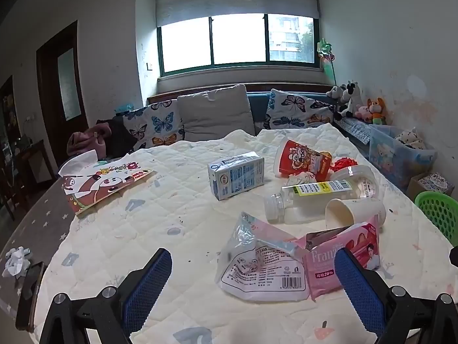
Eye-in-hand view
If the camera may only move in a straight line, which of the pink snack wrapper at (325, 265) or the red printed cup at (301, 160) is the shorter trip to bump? the pink snack wrapper
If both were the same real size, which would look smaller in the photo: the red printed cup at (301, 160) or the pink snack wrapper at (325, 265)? the red printed cup
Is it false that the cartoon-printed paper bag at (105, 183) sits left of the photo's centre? no
